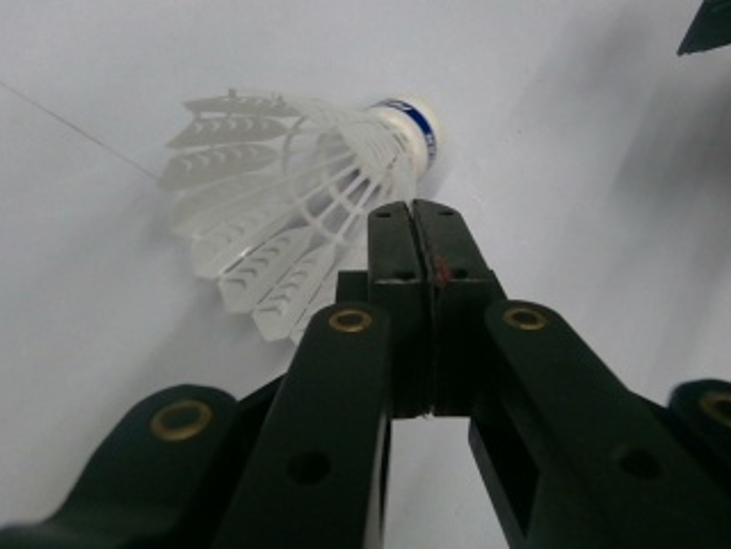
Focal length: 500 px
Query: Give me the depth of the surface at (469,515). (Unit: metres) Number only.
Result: 0.14
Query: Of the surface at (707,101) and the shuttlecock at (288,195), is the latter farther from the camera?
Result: no
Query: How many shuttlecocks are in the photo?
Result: Just one.
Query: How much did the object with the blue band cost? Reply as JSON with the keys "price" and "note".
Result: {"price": null, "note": "The photo doesn't show what it cost, so I can't tell."}
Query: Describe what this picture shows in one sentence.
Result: A black gripper with its jaws closed is in front of a white shuttlecock with a blue band, which lies on a plain pale surface.
